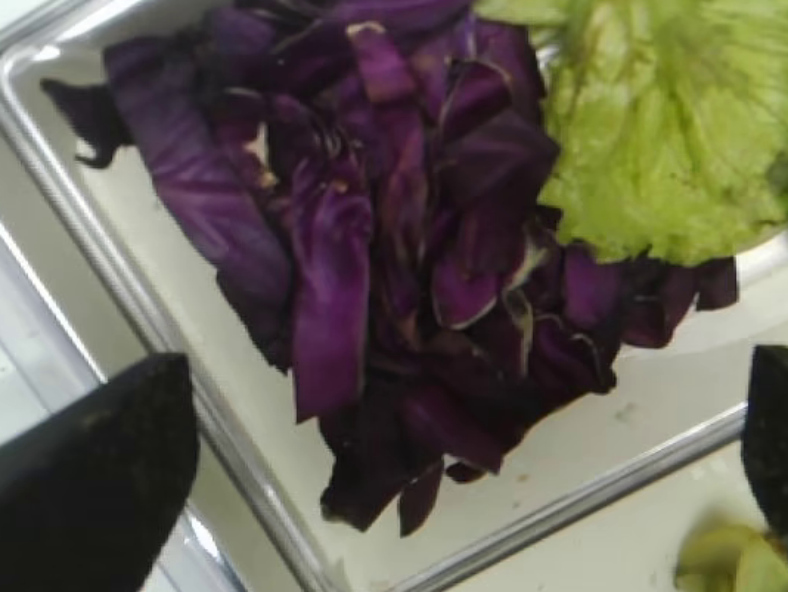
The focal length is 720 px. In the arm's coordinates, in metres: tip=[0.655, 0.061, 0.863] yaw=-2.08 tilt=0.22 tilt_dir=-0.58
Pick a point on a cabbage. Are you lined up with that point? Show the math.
Cabbage: pixel (393, 281)
Spot straight below the gripper: (466, 321)
Gap right in the image ~ -0.017 m
Gap up in the image ~ 0.011 m
Image right, in the arm's axes = (cos(yaw), sin(yaw)) = (cos(-2.08), sin(-2.08)) = (-0.487, -0.873)
Image up, in the arm's axes = (-sin(yaw), cos(yaw)) = (0.873, -0.487)
Move = gap right * image right + gap up * image up = -0.017 * (-0.487, -0.873) + 0.011 * (0.873, -0.487) = (0.018, 0.009) m
Goal = tip + move = (0.655, 0.061) + (0.018, 0.009) = (0.673, 0.070) m
Length of the move = sqrt(0.018**2 + 0.009**2) = 0.02012 m
Lined up (within 0.02 m)? 0.02012 >= 0.02, so no
